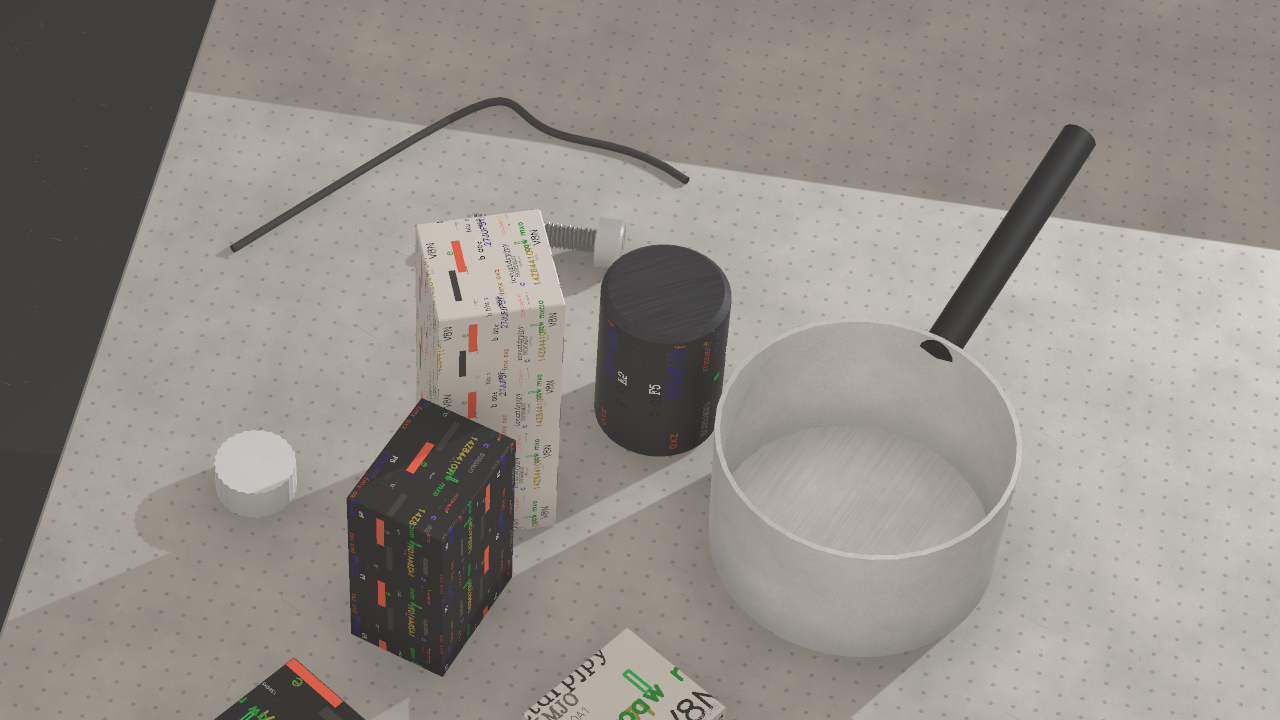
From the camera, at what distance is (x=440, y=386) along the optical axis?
180.2 cm

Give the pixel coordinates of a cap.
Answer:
(255,473)

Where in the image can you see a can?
[661,349]

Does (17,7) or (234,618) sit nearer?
(234,618)

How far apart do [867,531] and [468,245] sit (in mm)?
302

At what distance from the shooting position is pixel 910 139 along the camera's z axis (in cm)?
212.9

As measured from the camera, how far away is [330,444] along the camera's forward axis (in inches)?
76.81

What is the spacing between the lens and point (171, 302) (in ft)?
6.608

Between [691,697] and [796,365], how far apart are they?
21.5 centimetres

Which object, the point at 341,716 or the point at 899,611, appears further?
the point at 899,611

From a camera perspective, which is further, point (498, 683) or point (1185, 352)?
point (1185, 352)

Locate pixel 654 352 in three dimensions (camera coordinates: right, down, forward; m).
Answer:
(0.008, -0.004, 1.880)

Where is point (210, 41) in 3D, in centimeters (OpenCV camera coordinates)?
(-27.5, -20.4, 215.5)

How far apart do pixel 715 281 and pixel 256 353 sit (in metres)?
0.288

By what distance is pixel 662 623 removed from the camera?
1881 mm

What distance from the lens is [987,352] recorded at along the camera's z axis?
2.019m

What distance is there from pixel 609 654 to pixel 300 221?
1.261 ft

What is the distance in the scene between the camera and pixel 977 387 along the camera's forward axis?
1897 mm

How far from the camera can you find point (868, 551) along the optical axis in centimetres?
191.5
